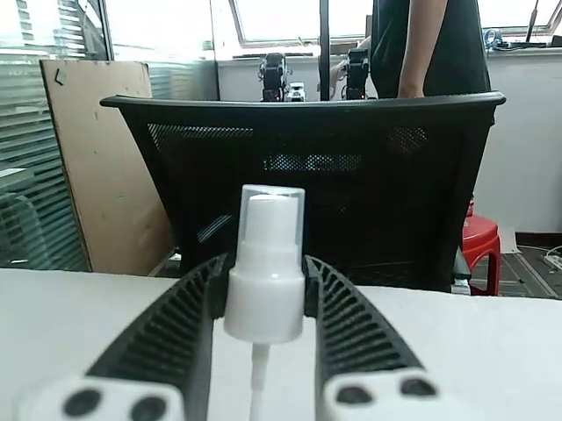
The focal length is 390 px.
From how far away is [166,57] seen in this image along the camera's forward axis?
138.5cm

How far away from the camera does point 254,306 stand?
12.2 cm

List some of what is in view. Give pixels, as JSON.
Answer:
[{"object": "mesh chair", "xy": [395, 202]}]

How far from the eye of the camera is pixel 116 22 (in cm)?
111.7

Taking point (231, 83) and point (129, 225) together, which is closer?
point (129, 225)

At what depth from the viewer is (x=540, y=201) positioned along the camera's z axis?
2076 mm

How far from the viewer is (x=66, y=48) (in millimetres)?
949

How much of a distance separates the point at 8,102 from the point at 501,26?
2.070m

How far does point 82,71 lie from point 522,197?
2.068 m

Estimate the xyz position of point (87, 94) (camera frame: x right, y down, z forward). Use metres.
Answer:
(-0.511, -0.291, 0.988)

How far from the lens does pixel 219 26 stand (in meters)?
1.858

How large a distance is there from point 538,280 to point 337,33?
5.069 feet

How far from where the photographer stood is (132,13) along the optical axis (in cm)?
118.3

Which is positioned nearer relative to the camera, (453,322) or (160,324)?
(160,324)

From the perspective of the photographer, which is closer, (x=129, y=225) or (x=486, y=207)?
(x=129, y=225)

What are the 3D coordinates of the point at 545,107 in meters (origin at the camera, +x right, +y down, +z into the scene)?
(1.227, -0.504, 1.925)

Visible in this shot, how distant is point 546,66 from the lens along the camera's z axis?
1865 mm

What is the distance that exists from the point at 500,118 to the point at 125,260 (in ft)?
6.003
